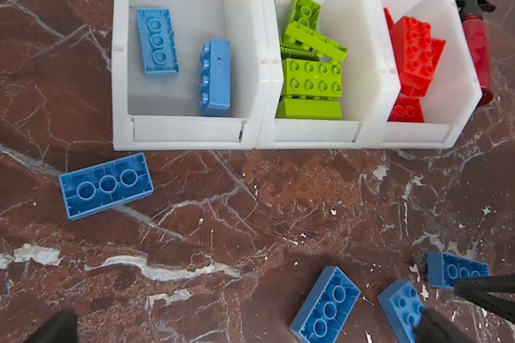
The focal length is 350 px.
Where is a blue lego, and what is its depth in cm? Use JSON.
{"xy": [156, 36], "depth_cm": 33.0}
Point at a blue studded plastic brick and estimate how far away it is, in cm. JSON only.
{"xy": [318, 322], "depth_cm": 30.1}
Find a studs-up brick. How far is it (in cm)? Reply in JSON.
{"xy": [401, 303], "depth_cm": 33.0}
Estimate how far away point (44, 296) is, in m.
0.256
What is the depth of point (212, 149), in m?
0.332
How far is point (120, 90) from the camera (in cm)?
25.0
